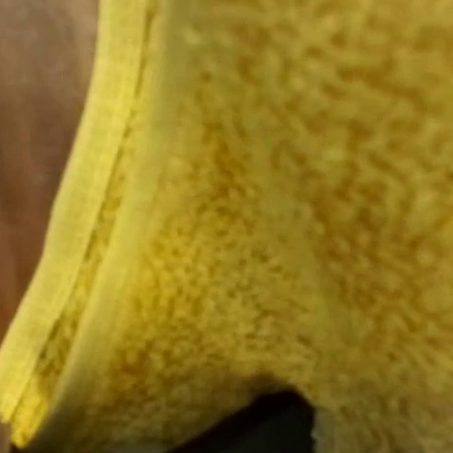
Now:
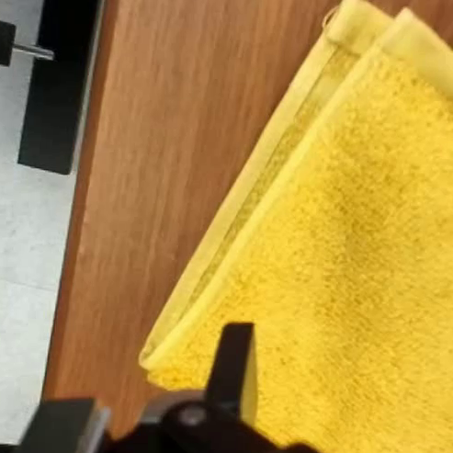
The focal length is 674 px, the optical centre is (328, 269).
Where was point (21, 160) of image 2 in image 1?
out of view
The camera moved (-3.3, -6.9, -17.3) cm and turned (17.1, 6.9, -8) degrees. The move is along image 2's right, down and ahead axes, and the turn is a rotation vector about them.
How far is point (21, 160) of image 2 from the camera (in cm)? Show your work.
Same point in image 1: out of view, so can't triangulate
Depth ≈ 93.0 cm
